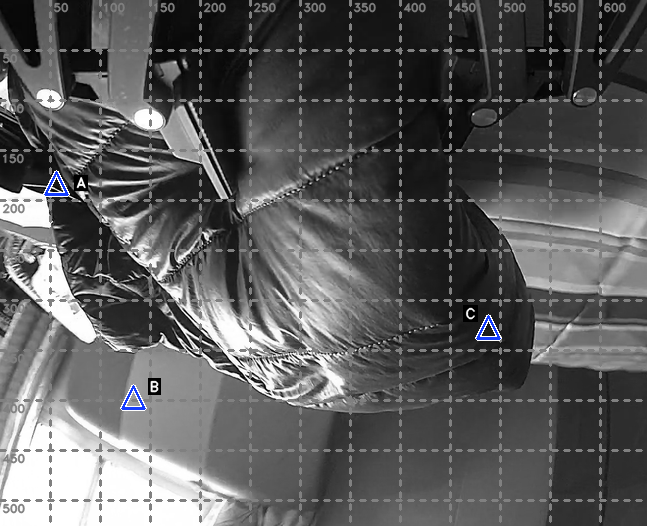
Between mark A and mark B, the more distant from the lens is mark B.
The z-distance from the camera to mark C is 11.4 cm.
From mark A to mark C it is 23.1 cm.
